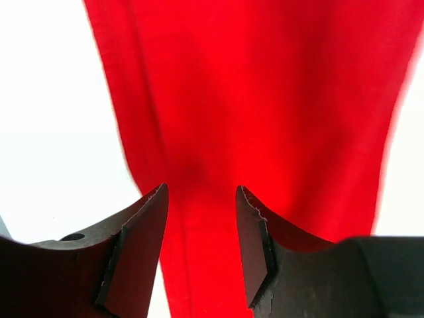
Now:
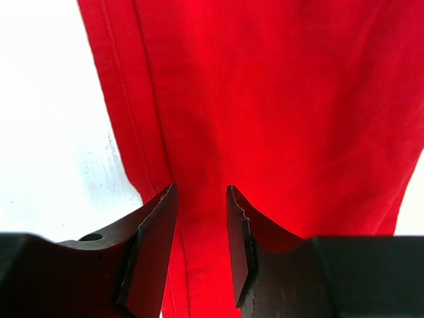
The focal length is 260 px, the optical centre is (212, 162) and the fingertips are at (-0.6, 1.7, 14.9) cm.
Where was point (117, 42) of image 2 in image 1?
[112, 18]
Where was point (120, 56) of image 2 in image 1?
[115, 29]
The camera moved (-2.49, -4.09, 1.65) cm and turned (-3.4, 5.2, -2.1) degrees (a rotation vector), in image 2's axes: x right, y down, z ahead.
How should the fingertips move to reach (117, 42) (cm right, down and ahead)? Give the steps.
Match in image 1: (112, 18)
Lens distortion: small
Without the rotation = (112, 18) rotated by (3.4, -5.2, 2.1) degrees = (86, -14)
Parallax in y = -14 - 42 = -56 px
Pixels from centre = -14 - 162 = -176 px
Depth = (focal length × move down - pixels from centre × move ahead) / parallax = (260 × (-4.09) - (-176) × 1.65) / (-56) = (-1063.4 - (-290.4)) / (-56) = -773 / (-56) = 13.8 cm
Right of the camera = (x - centre x) × depth / focal length = (117 - 212) × 13.8 / 260 = -5.0 cm
Down from the camera = (y - centre y) × depth / focal length = (42 - 162) × 13.8 / 260 = -6.4 cm
Offset = (right, down, depth) - fingertips = (-5.0, -6.4, 13.8) - (-0.6, 1.7, 14.9) = (-4.4, -8.1, -1.1) cm
Would closing now pinch that exact spot? no
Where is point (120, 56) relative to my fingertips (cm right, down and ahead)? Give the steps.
Match in image 1: (115, 29)
Lens distortion: small
Without the rotation = (115, 29) rotated by (3.4, -5.2, 2.1) degrees = (89, -1)
Parallax in y = -1 - 56 = -57 px
Pixels from centre = -1 - 162 = -163 px
Depth = (focal length × move down - pixels from centre × move ahead) / parallax = (260 × (-4.09) - (-163) × 1.65) / (-57) = (-1063.4 - (-268.95)) / (-57) = -794.45 / (-57) = 13.9 cm
Right of the camera = (x - centre x) × depth / focal length = (120 - 212) × 13.9 / 260 = -4.9 cm
Down from the camera = (y - centre y) × depth / focal length = (56 - 162) × 13.9 / 260 = -5.7 cm
Offset = (right, down, depth) - fingertips = (-4.9, -5.7, 13.9) - (-0.6, 1.7, 14.9) = (-4.3, -7.4, -1.0) cm
Would closing now pinch that exact spot? no
